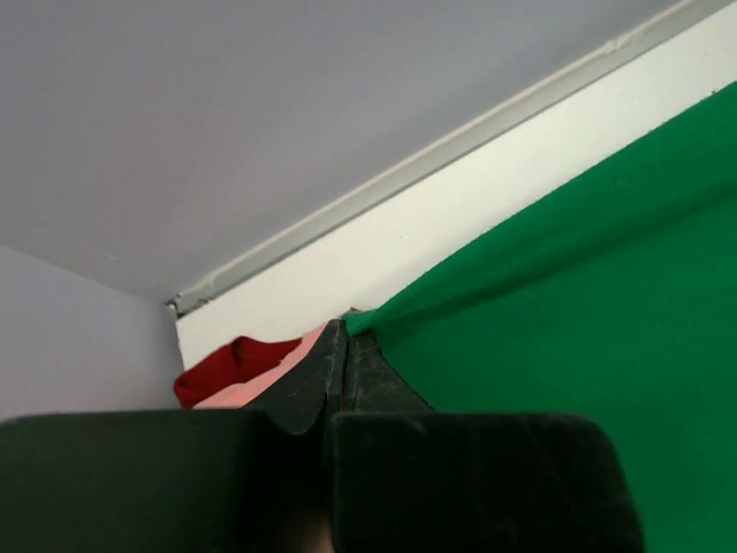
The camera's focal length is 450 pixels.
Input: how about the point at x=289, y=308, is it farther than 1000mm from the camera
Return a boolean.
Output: false
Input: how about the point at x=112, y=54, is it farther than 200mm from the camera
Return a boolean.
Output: true
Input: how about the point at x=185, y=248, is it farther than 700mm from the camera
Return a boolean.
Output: false
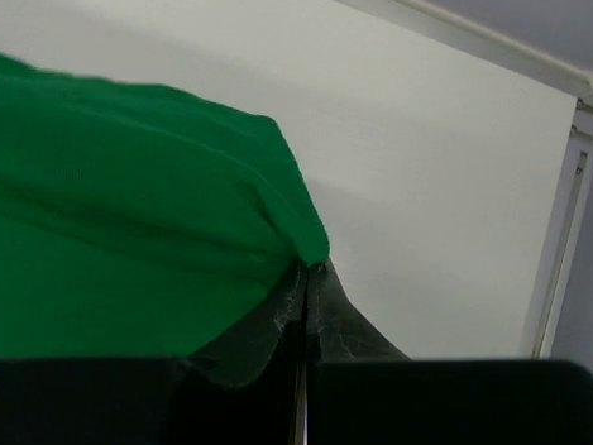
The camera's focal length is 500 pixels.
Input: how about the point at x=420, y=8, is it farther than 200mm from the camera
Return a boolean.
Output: true
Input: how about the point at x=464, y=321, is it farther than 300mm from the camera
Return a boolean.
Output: true
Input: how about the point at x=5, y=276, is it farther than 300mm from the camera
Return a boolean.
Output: false
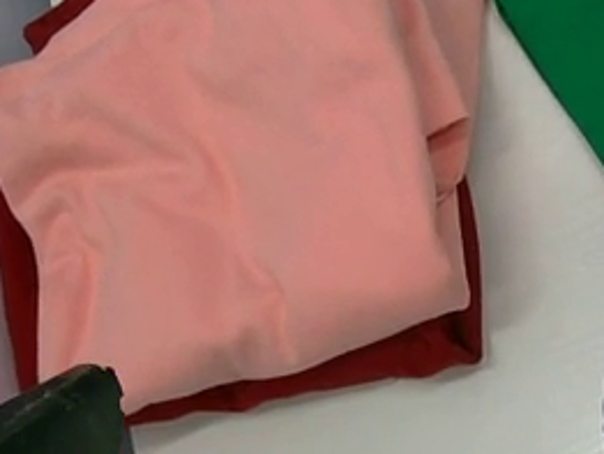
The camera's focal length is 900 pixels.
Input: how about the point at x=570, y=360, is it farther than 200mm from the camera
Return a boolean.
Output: true
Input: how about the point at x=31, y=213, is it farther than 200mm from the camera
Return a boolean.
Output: true
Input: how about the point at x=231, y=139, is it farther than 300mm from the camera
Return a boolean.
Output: true
